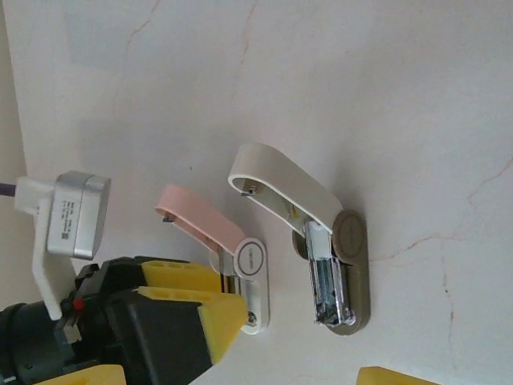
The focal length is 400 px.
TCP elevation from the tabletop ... 4.7 in
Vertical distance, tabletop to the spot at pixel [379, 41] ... 0.0 in
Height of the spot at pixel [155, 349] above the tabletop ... 3.4 in
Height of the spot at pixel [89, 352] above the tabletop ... 4.3 in
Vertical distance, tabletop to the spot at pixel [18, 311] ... 5.1 in
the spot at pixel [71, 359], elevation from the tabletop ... 4.7 in
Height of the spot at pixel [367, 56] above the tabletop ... 0.0 in
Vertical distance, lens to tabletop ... 6.9 in
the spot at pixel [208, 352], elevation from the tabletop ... 2.4 in
